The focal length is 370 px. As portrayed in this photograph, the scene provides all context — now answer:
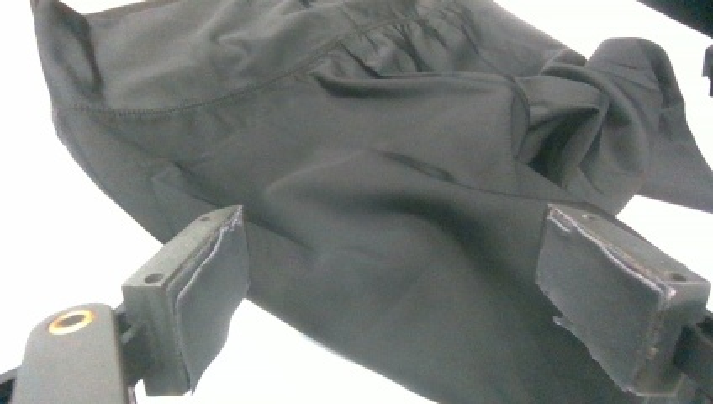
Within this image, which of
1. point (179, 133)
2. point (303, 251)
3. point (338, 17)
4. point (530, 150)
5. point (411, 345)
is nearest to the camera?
point (411, 345)

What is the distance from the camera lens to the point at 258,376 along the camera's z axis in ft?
0.420

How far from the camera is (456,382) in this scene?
130 mm

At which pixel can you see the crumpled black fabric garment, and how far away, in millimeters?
(362, 159), 196 millimeters

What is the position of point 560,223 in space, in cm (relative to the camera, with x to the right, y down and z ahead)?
(4.6, 0.5, 8.3)

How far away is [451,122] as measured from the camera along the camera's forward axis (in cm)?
22.1

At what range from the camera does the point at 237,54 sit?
0.777ft

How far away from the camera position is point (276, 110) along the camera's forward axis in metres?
0.211

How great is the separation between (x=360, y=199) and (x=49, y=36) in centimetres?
20.0

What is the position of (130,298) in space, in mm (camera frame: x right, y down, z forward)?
(-39, 17, 63)

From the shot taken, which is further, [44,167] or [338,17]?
[338,17]

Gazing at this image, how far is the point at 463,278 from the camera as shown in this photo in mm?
155

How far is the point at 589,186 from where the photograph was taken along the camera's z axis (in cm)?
21.2

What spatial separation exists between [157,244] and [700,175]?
310 millimetres

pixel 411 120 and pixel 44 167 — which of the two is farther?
pixel 411 120

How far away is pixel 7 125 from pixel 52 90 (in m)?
0.030

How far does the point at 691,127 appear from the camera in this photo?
270 millimetres

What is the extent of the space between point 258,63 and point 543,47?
0.238 metres
